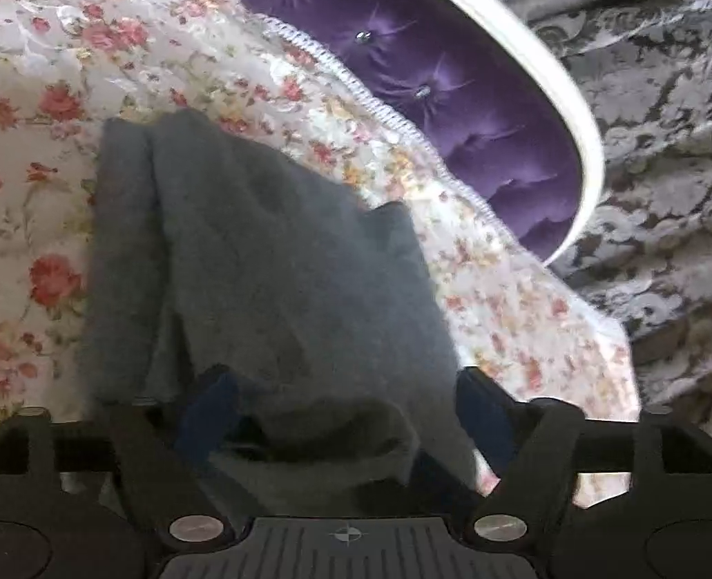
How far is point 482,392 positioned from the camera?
0.12 m

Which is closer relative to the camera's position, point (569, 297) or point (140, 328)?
point (140, 328)

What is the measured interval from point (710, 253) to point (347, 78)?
0.67 m

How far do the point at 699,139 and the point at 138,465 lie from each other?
2.735ft

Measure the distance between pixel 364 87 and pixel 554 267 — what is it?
1.652 feet

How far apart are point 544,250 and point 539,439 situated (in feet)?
2.34

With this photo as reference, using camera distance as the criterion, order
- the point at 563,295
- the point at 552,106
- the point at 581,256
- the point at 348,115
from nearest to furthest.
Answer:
the point at 348,115, the point at 552,106, the point at 563,295, the point at 581,256

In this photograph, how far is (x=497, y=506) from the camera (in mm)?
66

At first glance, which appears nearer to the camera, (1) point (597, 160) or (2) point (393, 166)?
(2) point (393, 166)

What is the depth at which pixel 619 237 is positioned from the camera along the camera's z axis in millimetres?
767

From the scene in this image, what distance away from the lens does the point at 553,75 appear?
0.55 m

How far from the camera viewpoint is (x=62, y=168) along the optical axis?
0.634 feet

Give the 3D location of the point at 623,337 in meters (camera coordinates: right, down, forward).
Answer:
(0.471, 0.090, 0.819)

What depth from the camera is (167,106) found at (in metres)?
0.27

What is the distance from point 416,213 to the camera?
0.47 metres

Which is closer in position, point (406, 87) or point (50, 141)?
point (50, 141)

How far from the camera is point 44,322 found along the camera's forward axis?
0.16 metres

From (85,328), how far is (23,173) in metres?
0.07

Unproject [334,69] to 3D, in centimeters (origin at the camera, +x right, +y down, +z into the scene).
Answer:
(-2.1, -21.7, 47.7)

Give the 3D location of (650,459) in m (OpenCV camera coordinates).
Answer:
(0.048, 0.029, 0.071)

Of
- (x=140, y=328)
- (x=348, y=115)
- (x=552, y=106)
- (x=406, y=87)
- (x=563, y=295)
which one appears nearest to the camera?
(x=140, y=328)

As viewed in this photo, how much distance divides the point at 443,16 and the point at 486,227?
9.49 inches

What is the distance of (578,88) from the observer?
1.946 ft
